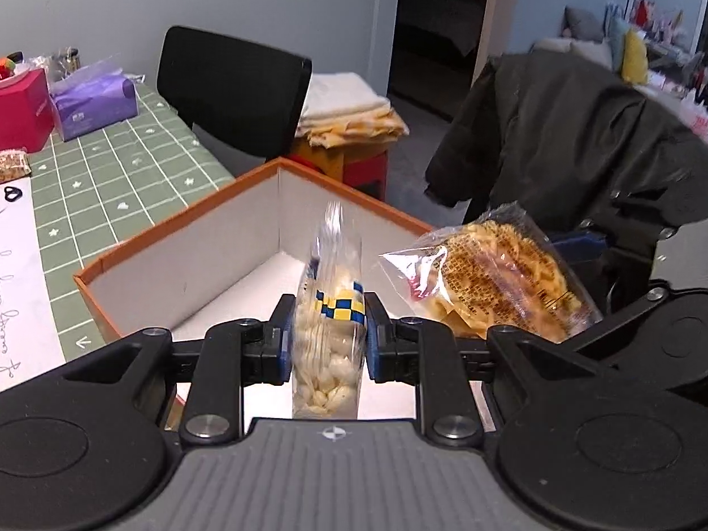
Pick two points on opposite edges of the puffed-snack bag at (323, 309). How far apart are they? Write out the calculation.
Physical span ≈ 2.1 cm
Edge pixels: (295, 308), (362, 311)
Span in the image = √((362 − 295)² + (311 − 308)²) = 67 px
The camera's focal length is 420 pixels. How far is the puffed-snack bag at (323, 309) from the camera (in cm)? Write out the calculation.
Depth = focal length × physical span ÷ span in the image = 420 × 2.1 ÷ 67 = 13.2 cm
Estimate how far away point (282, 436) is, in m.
0.059
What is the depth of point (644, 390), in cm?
5.7
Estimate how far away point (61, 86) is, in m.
0.605
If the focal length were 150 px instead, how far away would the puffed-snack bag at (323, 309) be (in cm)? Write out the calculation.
Depth = focal length × physical span ÷ span in the image = 150 × 2.1 ÷ 67 = 4.7 cm
